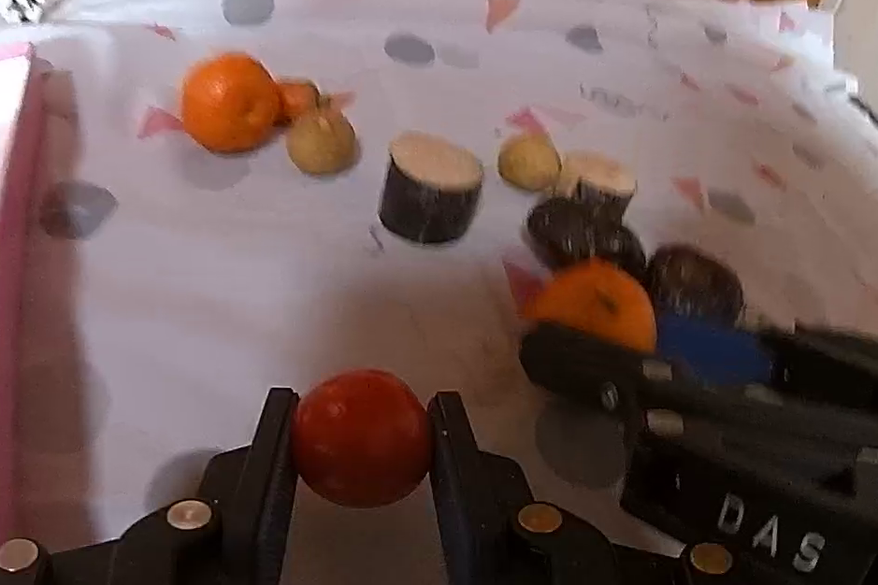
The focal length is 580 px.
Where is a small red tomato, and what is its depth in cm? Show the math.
Pixel: (363, 440)
Edges: (292, 438), (431, 438)
Size in the image = 431 - 292 = 139 px
True size ≈ 2.6 cm
Distance from the camera = focal length * true size / size in the image = 580 * 2.6 / 139 = 10.8 cm
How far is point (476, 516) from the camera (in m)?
0.080
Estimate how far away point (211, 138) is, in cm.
21.6
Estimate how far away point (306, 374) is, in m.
0.159
